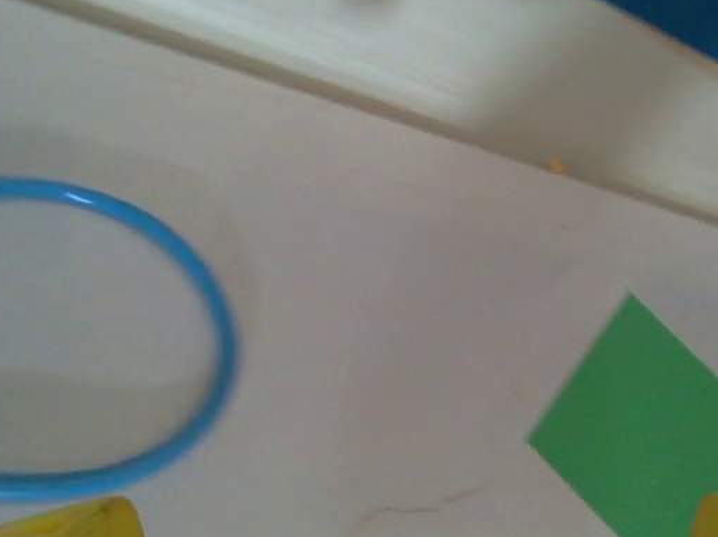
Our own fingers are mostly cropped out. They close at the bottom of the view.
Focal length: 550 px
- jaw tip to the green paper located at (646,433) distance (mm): 309
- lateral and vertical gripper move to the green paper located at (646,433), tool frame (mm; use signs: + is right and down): (154, 150)
